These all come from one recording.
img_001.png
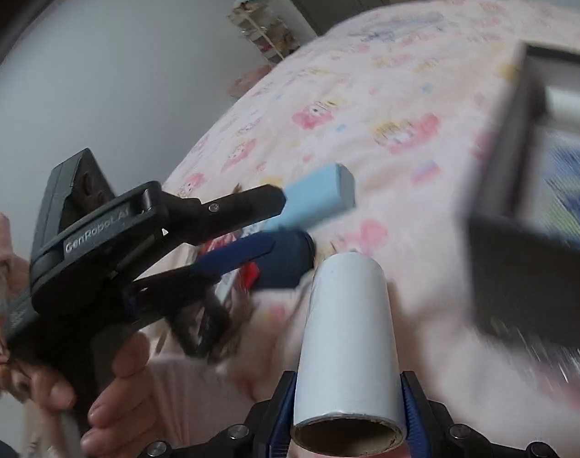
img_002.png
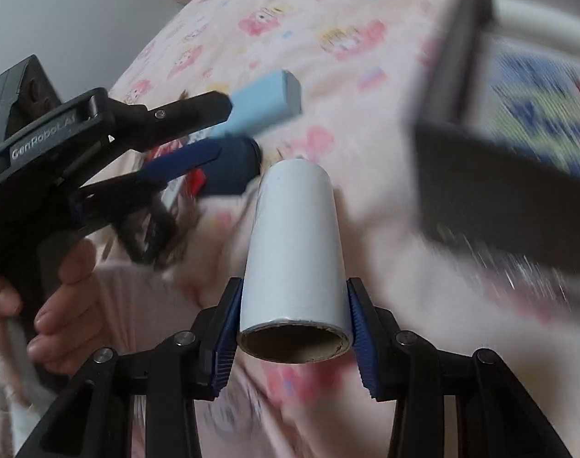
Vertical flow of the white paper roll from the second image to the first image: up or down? down
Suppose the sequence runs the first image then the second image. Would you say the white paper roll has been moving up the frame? yes
